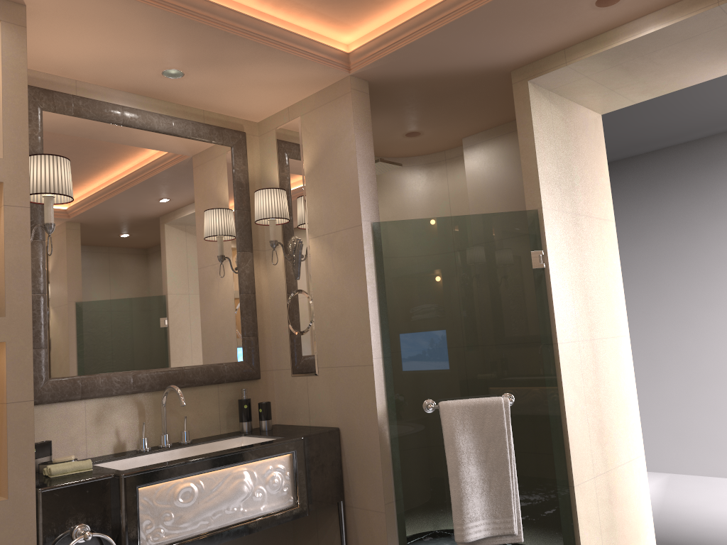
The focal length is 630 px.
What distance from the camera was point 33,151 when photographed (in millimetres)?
2586

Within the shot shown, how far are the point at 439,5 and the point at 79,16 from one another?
137 centimetres

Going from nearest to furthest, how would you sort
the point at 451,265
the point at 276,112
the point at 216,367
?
the point at 216,367
the point at 276,112
the point at 451,265

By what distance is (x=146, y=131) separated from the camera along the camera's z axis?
2.98 metres

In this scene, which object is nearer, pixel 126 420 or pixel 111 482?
pixel 111 482

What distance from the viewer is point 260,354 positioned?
3290 millimetres

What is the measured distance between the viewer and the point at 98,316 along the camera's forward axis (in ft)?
8.87

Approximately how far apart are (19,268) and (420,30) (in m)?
1.80

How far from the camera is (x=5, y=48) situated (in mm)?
2129

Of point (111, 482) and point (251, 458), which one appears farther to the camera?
point (251, 458)

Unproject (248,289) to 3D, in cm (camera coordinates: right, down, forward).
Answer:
(-59, 9, 325)

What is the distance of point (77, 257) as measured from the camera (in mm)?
2674

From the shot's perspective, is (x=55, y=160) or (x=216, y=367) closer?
(x=55, y=160)

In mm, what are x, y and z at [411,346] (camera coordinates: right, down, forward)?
(470, 727, 6174)

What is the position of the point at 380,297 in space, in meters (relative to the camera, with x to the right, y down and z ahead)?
(0.16, 0.23, 5.66)

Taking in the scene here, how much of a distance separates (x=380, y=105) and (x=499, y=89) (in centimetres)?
63

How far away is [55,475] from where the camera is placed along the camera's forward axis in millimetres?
2217

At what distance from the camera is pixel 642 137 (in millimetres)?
4863

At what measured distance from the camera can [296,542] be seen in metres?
3.16

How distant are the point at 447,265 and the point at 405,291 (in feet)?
1.79

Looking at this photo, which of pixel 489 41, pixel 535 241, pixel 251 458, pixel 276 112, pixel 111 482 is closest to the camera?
pixel 111 482

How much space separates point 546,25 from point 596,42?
29 centimetres

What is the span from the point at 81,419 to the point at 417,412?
3.82 meters
